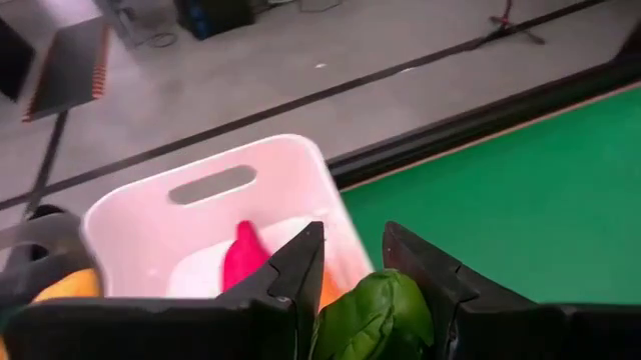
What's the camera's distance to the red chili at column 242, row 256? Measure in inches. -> 7.9 inches
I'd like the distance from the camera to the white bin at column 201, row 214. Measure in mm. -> 222 millimeters
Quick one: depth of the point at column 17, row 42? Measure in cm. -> 245.3 centimeters
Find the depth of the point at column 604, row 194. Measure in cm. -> 23.7 centimeters
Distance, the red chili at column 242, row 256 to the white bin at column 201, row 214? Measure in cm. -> 4.6 centimeters
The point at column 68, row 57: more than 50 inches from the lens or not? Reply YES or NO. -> YES
